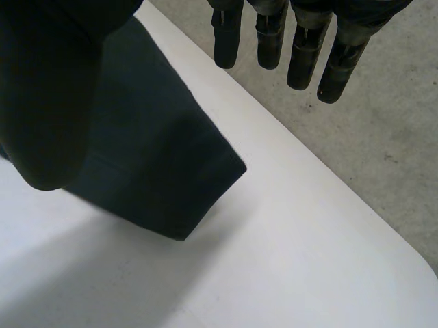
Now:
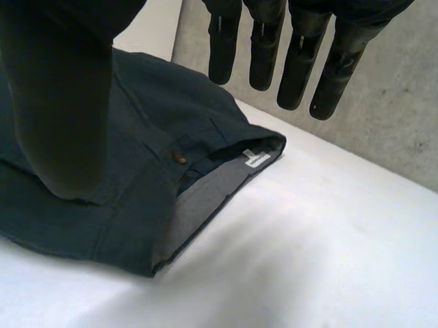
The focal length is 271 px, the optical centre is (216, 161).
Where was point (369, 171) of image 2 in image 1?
[262, 118]
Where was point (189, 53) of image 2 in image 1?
out of view
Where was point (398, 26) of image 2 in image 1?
out of view
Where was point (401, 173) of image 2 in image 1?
[289, 128]
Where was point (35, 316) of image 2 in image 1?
out of view
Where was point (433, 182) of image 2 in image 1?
[309, 140]
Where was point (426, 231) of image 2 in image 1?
[276, 169]
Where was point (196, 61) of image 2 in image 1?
out of view
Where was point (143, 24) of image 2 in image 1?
out of view
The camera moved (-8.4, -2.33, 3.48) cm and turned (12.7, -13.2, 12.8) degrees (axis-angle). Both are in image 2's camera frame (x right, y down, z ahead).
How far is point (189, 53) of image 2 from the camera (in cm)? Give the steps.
In image 1: out of view, so can't triangulate
Estimated depth ≈ 92.1 cm
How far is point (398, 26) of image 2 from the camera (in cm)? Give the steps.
In image 1: out of view, so can't triangulate
Estimated depth ≈ 55.2 cm
